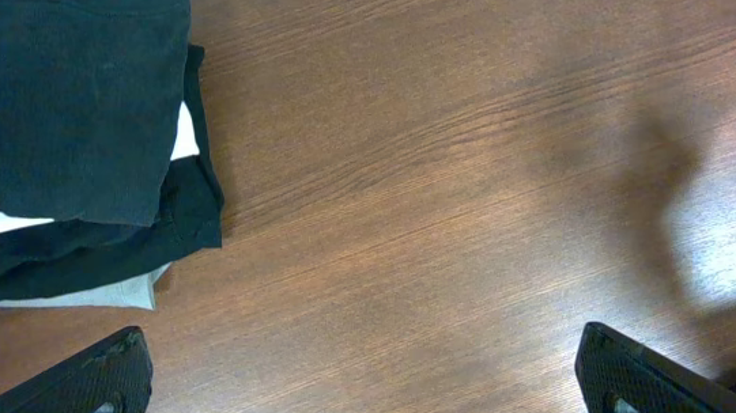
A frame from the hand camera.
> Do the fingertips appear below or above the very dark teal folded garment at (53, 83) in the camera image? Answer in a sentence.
The fingertips appear below the very dark teal folded garment at (53, 83) in the camera image.
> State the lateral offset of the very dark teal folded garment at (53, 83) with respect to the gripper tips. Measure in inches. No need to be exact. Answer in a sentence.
To be in line with the very dark teal folded garment at (53, 83), the fingertips should slide 10 in left.
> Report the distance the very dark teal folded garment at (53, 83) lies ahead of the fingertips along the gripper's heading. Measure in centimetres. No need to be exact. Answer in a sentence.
Counting only the direction the gripper points, the very dark teal folded garment at (53, 83) is ahead of the jaw tips by 28 cm.
